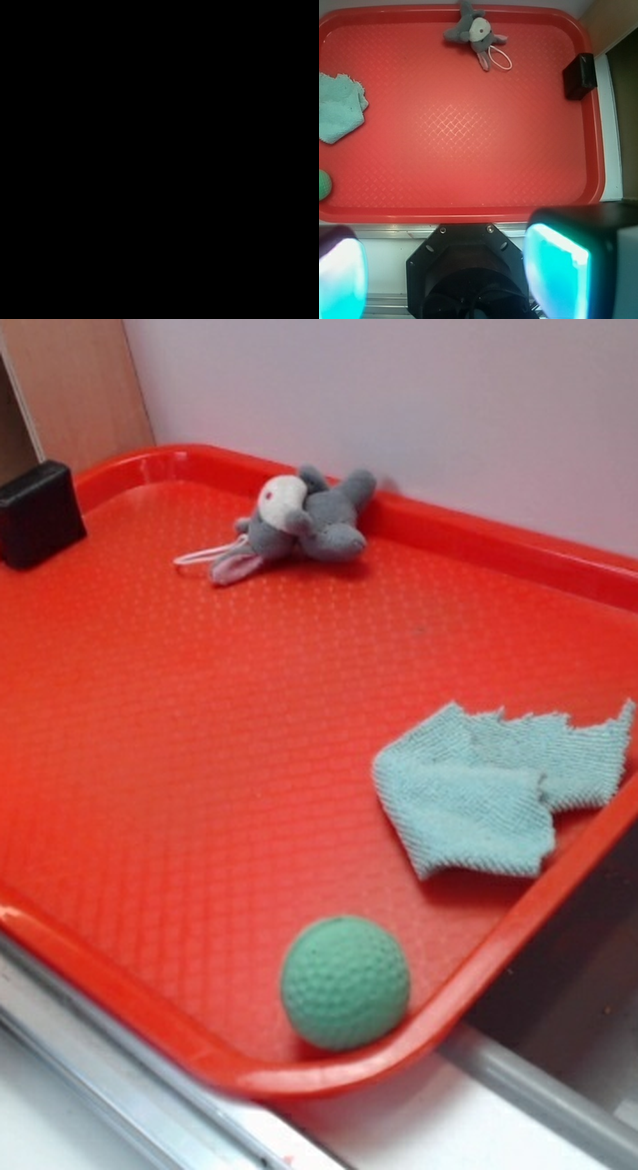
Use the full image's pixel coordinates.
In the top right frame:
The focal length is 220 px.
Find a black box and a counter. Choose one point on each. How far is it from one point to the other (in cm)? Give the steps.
Black box: at (580, 76), depth: about 26.5 cm
Counter: at (395, 256), depth: about 28.4 cm
Gap across the image: about 33.0 cm
Depth gap = 28.4 - 26.5 = 1.9 cm
Straight-line distance = sqrt(gap across the image^2 + depth gap^2) = sqrt(33.0^2 + 1.9^2) = 33.1 cm
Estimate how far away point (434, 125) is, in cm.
29.8
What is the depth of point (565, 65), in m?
0.306
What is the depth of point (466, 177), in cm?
29.2
